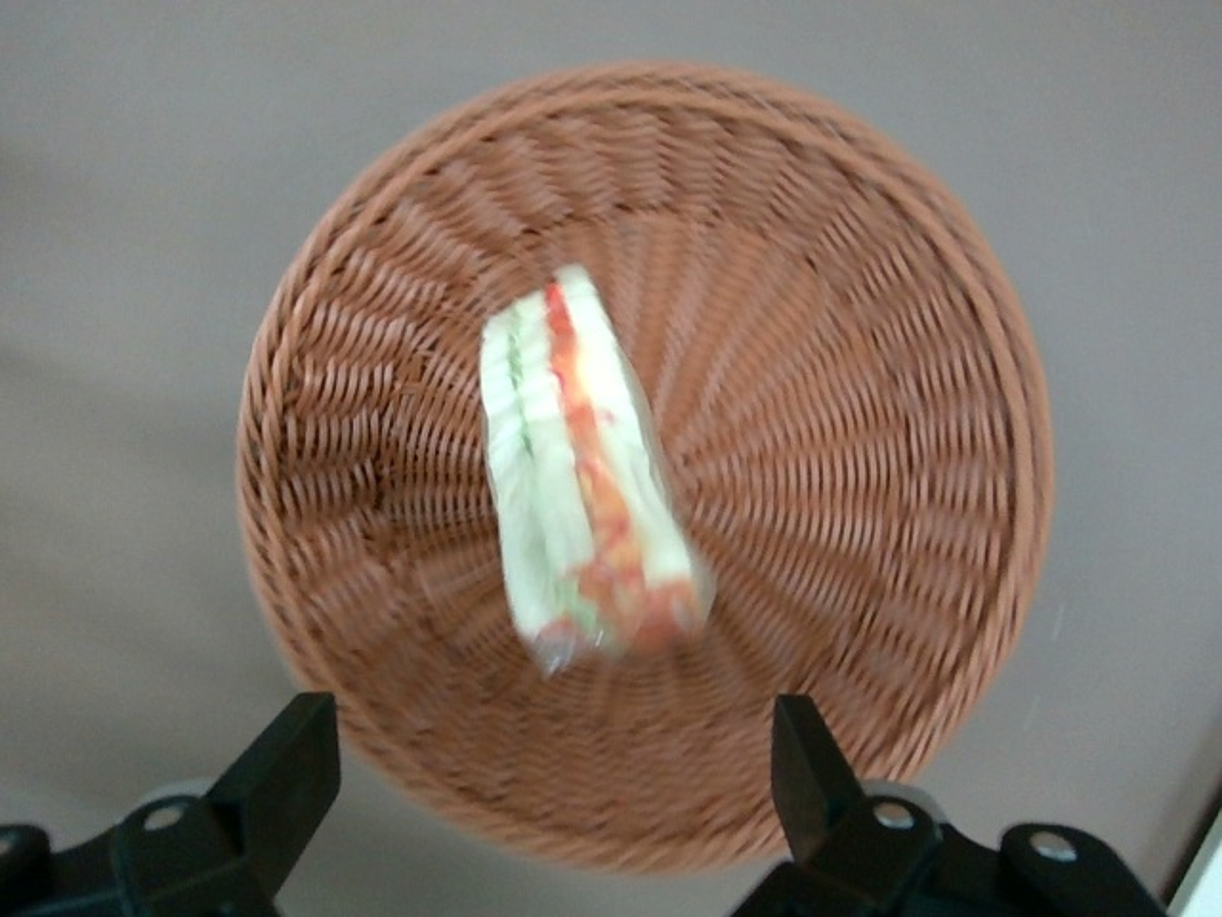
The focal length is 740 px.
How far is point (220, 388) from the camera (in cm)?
31.6
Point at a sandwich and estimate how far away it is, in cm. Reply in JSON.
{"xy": [583, 478], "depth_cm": 20.8}
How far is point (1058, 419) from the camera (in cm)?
31.2
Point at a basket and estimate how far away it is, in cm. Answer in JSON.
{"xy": [860, 383], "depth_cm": 29.7}
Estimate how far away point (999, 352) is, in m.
0.25
